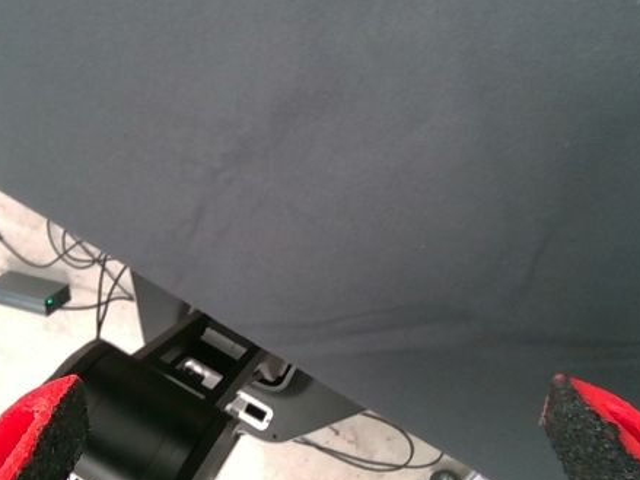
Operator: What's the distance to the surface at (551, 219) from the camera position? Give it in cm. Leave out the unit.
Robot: 19.0
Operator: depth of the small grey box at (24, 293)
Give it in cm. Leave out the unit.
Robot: 138.1
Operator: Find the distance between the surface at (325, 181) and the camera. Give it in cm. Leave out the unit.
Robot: 20.7
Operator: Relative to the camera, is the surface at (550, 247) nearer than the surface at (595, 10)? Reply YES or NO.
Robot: NO.
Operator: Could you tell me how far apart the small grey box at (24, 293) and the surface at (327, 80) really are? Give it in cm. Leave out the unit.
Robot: 142.7
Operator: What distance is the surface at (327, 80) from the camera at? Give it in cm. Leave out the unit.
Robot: 19.3
